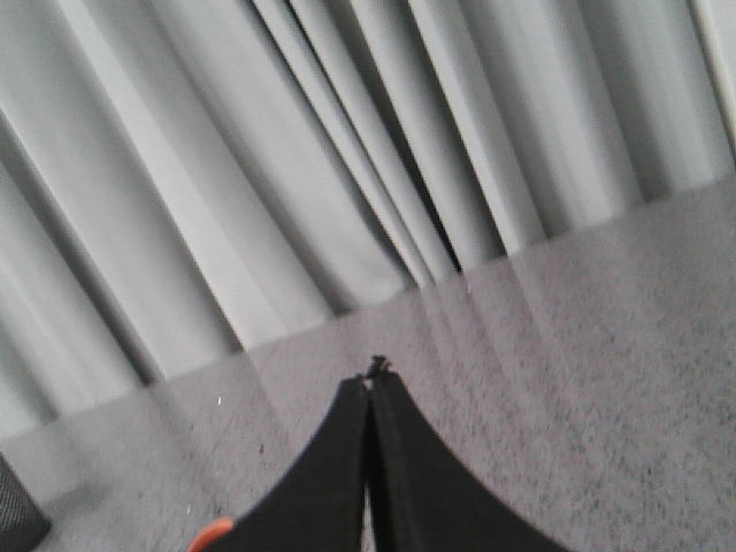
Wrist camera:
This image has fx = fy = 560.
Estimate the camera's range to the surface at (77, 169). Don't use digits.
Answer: Sixty-nine centimetres
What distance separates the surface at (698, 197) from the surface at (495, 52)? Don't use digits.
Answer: Twenty-seven centimetres
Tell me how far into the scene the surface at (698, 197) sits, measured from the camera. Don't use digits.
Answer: Sixty-one centimetres
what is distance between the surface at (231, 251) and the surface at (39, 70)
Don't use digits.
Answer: Thirty-one centimetres
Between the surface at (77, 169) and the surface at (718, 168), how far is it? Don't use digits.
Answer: Seventy-six centimetres
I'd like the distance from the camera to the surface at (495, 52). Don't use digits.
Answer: Sixty-six centimetres
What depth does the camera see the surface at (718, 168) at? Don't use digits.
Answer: Sixty-five centimetres
